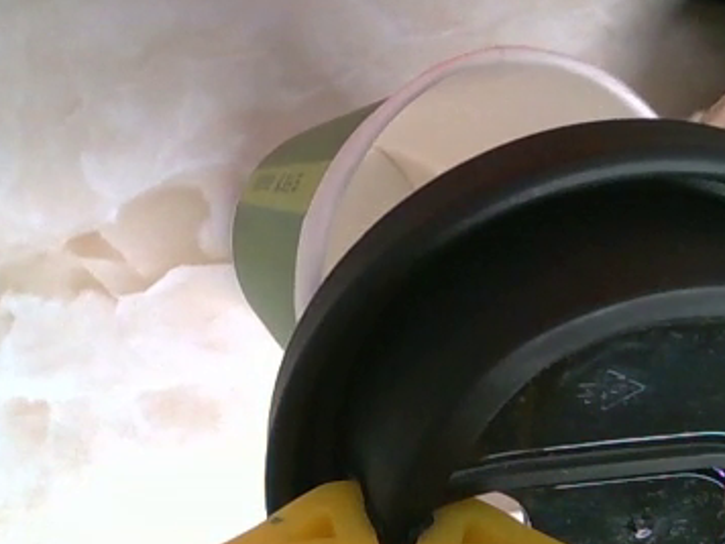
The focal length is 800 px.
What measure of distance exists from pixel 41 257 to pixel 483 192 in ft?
0.553

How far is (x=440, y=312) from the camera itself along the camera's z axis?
8.3 centimetres

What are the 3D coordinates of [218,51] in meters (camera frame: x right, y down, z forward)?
(-0.041, -0.063, 0.228)

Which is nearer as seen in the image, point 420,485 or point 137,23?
point 420,485

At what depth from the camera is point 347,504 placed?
0.088 m

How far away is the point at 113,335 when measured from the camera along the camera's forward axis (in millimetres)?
228

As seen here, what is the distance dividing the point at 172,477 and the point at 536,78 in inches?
6.30

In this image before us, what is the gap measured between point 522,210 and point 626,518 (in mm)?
41

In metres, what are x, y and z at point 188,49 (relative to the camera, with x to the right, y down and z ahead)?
(-0.049, -0.063, 0.225)

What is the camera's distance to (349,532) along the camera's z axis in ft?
0.267

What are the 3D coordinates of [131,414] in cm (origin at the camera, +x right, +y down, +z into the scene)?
(-6.6, 4.1, 23.3)

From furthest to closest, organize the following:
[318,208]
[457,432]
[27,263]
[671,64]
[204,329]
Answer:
[671,64], [204,329], [27,263], [318,208], [457,432]

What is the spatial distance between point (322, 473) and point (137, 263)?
0.479 feet

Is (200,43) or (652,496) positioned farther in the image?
(200,43)

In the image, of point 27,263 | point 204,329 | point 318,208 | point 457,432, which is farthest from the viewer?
point 204,329

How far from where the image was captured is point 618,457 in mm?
88

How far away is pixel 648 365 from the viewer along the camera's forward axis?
0.279 feet

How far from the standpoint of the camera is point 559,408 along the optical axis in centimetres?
8.6

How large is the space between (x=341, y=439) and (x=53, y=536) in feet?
0.553

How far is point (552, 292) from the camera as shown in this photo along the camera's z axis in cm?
7.8

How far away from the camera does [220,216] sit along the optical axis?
23.6 centimetres

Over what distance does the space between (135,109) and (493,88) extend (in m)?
0.113

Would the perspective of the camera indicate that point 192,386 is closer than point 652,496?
No
